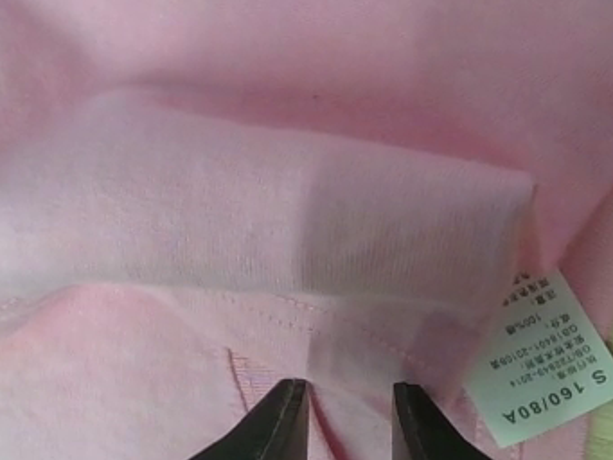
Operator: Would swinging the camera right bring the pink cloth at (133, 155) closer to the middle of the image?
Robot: no
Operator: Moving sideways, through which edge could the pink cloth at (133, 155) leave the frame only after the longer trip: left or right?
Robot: right
